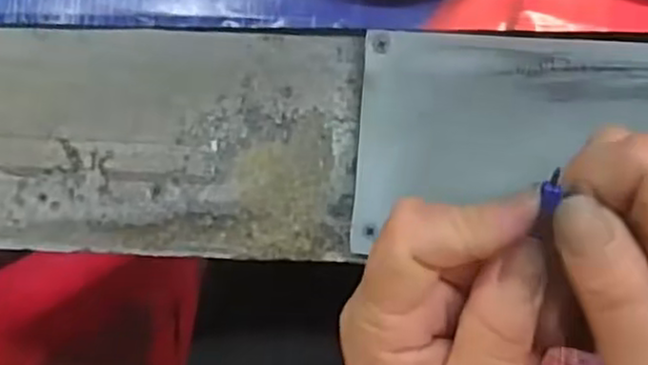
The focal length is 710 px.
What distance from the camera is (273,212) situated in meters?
0.318

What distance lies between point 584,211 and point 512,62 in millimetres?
106

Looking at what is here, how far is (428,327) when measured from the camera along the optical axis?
0.230 metres

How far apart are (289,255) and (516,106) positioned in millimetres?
117

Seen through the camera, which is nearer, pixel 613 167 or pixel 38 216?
pixel 613 167

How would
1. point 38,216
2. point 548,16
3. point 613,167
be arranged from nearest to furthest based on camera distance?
point 613,167
point 548,16
point 38,216

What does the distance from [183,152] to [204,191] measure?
19 mm

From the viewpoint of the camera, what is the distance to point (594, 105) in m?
0.279

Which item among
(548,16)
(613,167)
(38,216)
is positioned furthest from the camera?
(38,216)

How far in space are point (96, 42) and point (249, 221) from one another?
105 mm

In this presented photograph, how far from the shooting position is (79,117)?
327 millimetres

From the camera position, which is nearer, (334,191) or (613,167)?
(613,167)

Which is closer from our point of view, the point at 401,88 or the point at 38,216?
the point at 401,88

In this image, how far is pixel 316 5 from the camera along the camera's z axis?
0.300 m

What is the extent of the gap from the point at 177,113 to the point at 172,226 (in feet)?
0.161

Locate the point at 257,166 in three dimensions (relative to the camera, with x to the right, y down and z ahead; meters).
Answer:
(-0.028, -0.008, 0.317)

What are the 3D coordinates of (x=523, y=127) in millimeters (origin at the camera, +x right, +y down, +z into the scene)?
(82, -23, 286)

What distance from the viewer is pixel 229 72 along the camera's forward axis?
314 mm

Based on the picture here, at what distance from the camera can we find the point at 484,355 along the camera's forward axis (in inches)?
8.56

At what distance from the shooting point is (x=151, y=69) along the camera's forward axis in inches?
12.54

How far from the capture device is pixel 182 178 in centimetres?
32.1

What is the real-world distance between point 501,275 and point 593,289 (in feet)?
0.093

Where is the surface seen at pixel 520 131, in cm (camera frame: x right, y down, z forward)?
(8.1, -2.1, 28.6)
